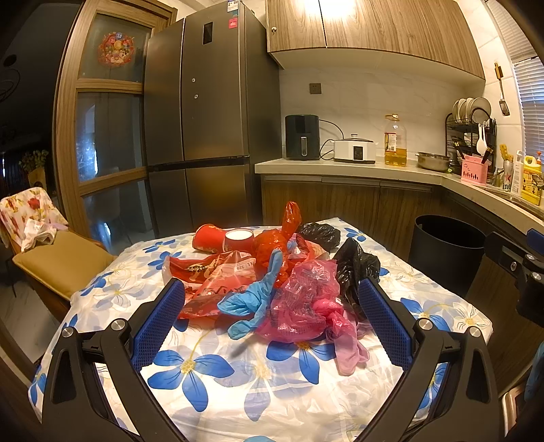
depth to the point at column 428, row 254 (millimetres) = 365
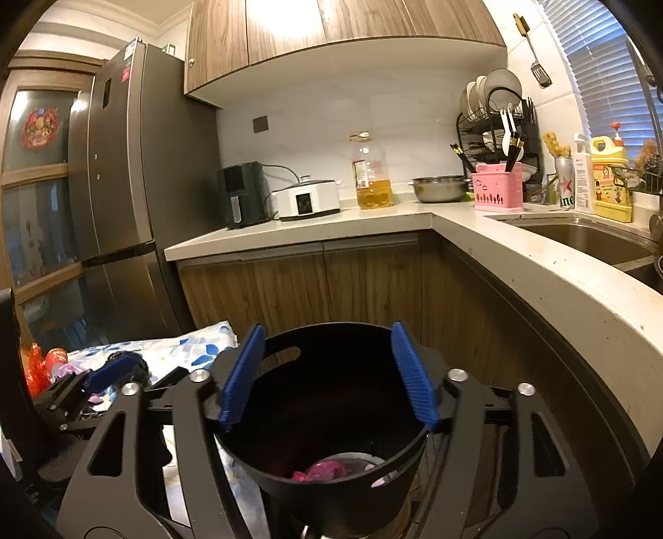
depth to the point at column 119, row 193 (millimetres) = 688
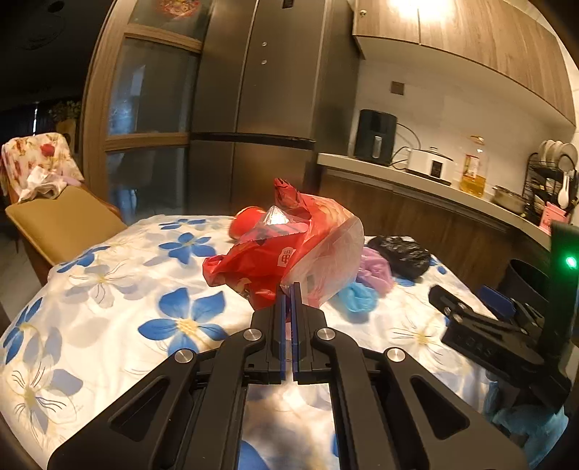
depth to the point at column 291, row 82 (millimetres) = 732
